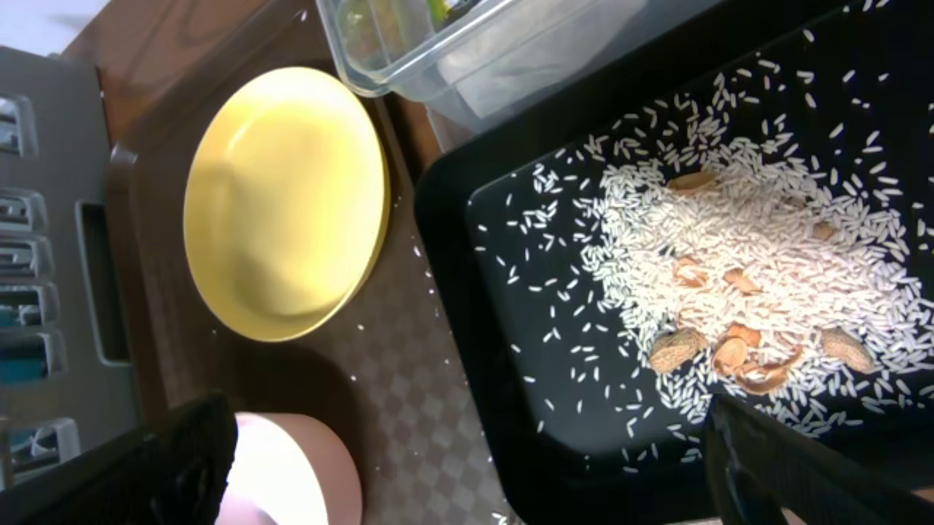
the yellow plate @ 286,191 side relative to gripper (left/right) = left
end effector to the yellow plate axial (cm) = 25
nearest to tool tip (the black tray @ 569,486 vs the dark brown tray @ 371,378) = black tray
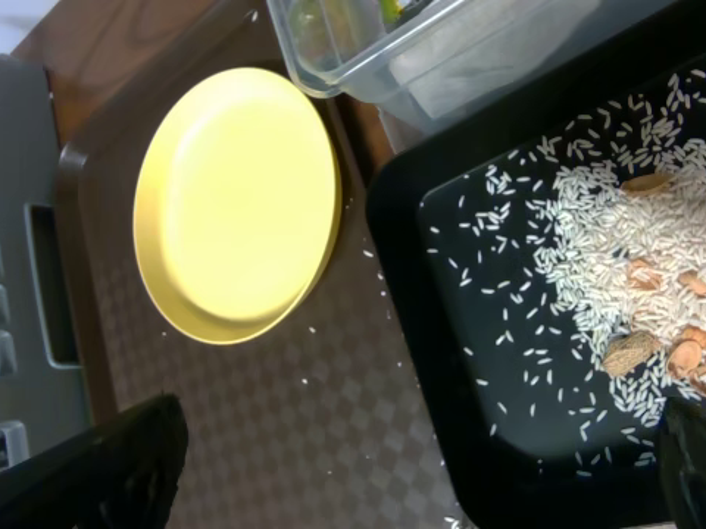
the yellow plate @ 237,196 side relative to gripper (left/right) = left
end effector to the yellow plate axial (cm) = 25
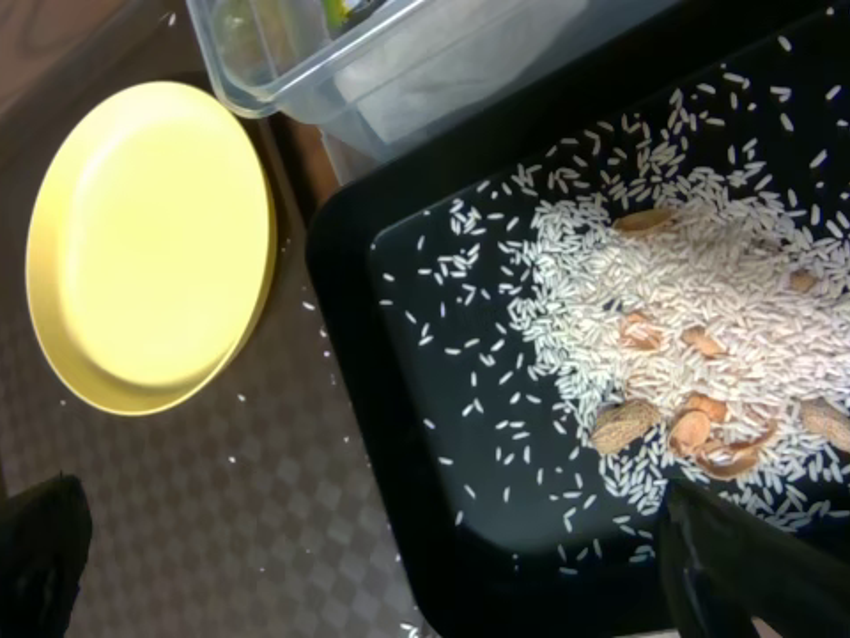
the black tray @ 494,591 side relative to gripper (left/right) = right
end effector to the yellow plate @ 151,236 axial (cm) = 25
